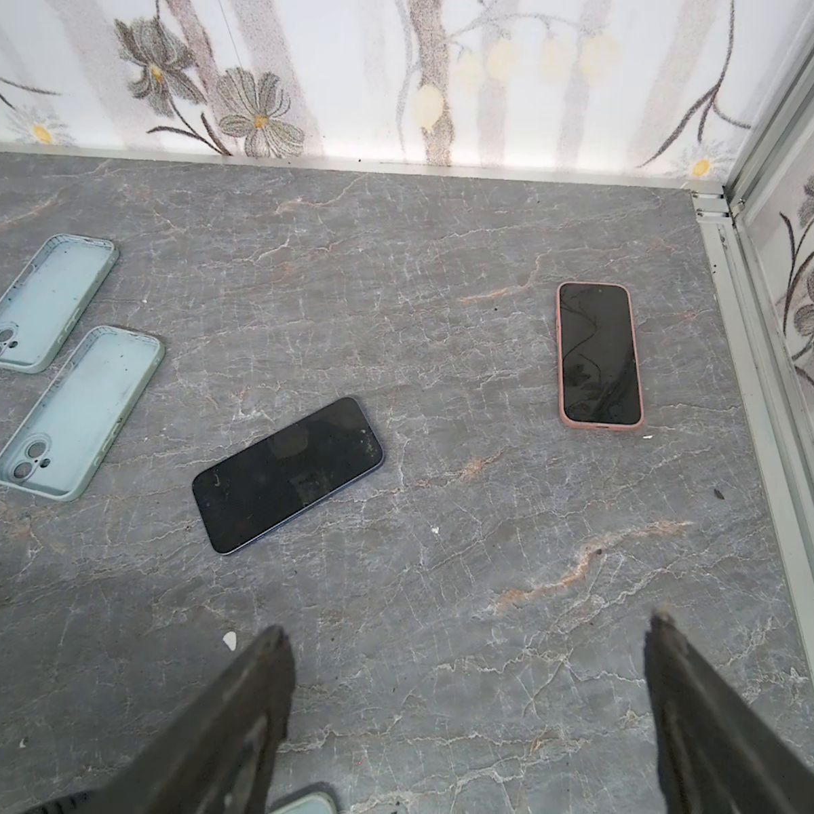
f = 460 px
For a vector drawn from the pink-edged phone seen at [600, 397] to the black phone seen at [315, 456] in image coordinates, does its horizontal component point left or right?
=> left
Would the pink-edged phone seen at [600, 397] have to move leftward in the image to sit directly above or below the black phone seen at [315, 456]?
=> yes
